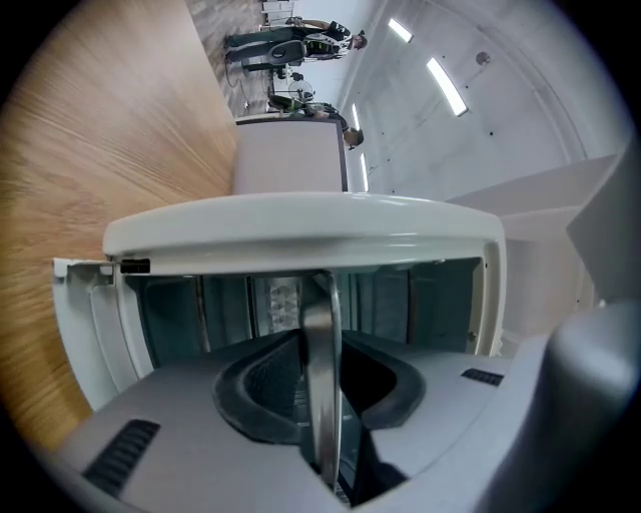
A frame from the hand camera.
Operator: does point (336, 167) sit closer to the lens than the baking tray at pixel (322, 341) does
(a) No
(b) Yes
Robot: (a) No
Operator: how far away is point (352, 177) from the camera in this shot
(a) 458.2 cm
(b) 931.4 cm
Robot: (a) 458.2 cm
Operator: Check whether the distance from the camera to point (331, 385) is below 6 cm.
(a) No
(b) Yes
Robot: (a) No
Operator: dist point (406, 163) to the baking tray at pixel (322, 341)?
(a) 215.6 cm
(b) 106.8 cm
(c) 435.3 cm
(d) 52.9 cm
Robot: (c) 435.3 cm
